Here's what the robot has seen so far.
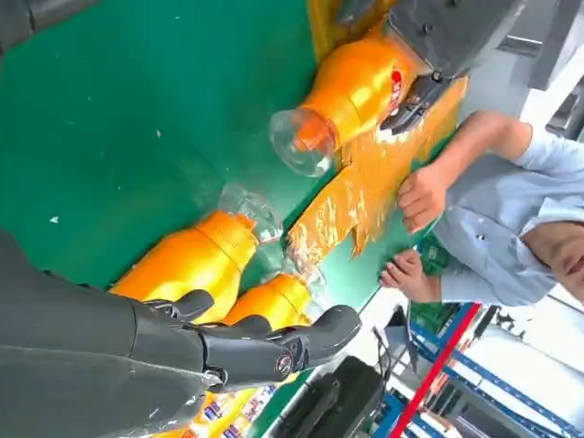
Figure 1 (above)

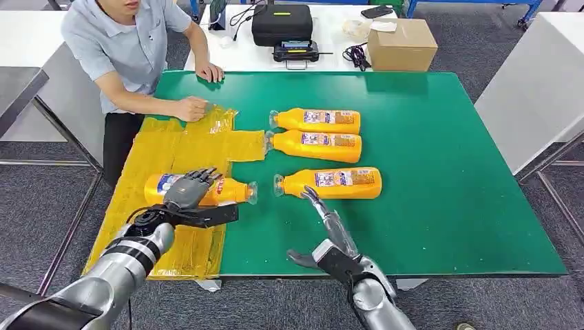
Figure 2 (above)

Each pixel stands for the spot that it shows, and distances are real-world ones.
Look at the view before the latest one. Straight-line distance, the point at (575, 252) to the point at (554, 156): 184 millimeters.
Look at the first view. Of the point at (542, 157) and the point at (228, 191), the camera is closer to the point at (228, 191).
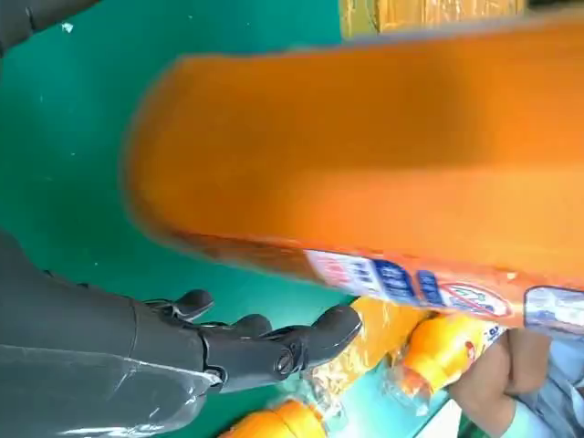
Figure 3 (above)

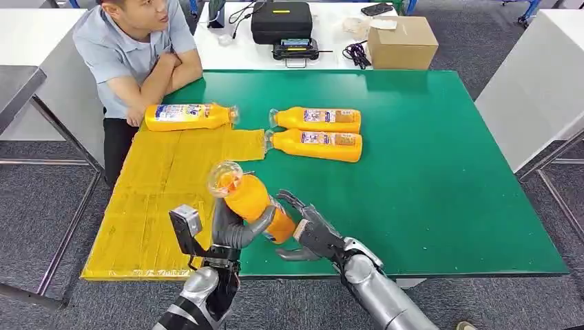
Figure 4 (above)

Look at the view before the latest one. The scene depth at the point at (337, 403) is 442 millimeters.
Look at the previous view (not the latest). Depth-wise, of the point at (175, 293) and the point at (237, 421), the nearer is the point at (175, 293).
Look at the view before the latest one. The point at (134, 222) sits 216 millimeters from the camera.
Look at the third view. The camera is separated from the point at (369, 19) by 272 millimeters.
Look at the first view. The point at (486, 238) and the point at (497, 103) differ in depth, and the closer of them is the point at (486, 238).
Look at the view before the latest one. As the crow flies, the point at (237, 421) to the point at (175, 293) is 167 millimeters.
